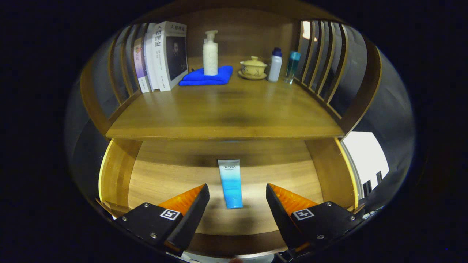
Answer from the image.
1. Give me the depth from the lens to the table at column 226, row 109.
Its depth is about 211 mm.
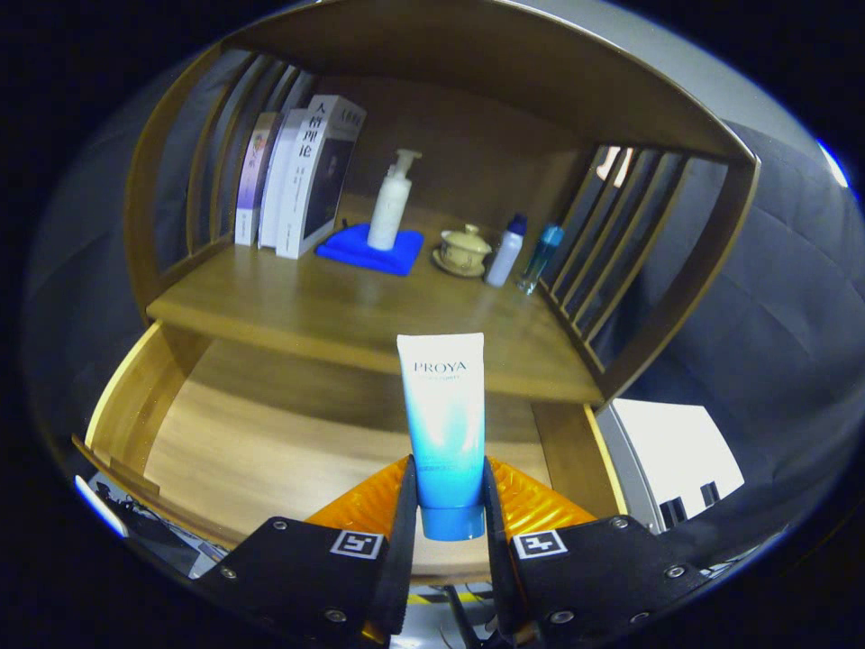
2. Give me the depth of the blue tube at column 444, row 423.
Its depth is about 124 mm.
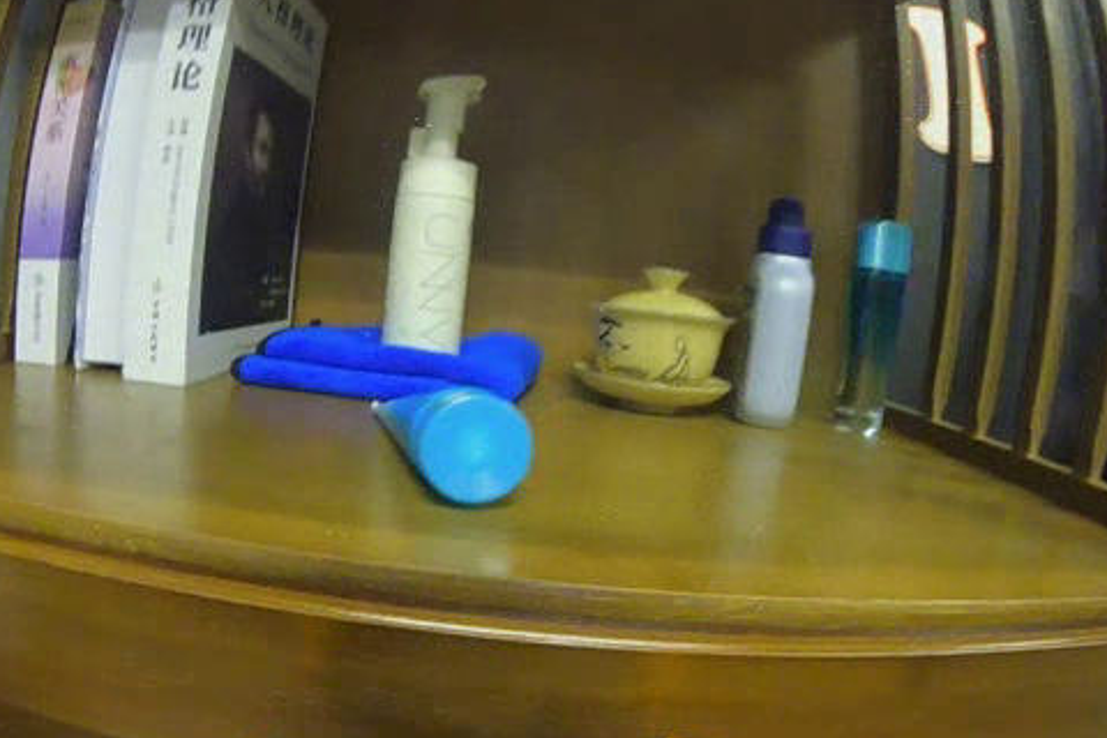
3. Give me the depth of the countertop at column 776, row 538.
Its depth is about 193 mm.
